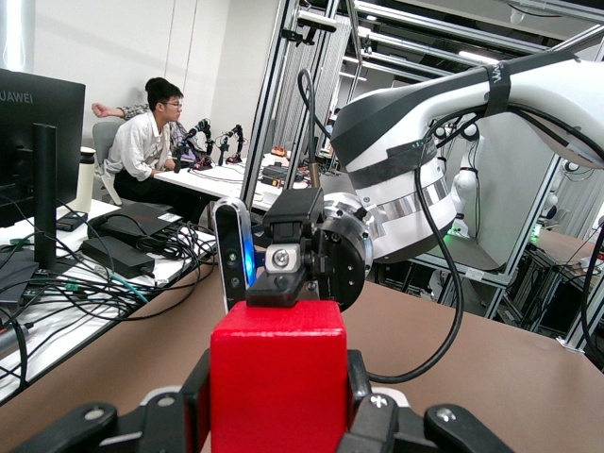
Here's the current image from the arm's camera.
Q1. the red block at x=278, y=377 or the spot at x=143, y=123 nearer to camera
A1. the red block at x=278, y=377

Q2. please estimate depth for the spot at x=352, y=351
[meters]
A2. 0.155 m

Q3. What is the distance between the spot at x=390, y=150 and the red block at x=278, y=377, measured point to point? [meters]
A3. 0.283 m

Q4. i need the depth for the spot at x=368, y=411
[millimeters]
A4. 109 mm

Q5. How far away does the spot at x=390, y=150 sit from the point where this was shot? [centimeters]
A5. 36.1 cm

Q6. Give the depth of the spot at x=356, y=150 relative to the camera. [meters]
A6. 0.375 m

